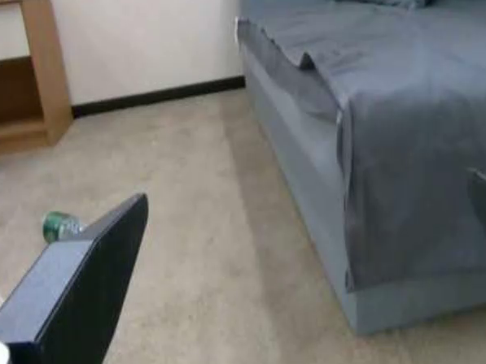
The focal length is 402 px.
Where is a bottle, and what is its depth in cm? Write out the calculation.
Position in the image: (59, 225)
Opposite edges: (43, 229), (79, 220)
Apparent size = sqrt((79 - 43)^2 + (229 - 220)^2) = 37 px
True size: about 8.3 cm
Depth = focal length * true size / apparent size = 402 * 8.3 / 37 = 90.2 cm
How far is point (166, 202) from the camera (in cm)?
107.9
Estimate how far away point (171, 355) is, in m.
0.640
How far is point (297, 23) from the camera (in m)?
1.075
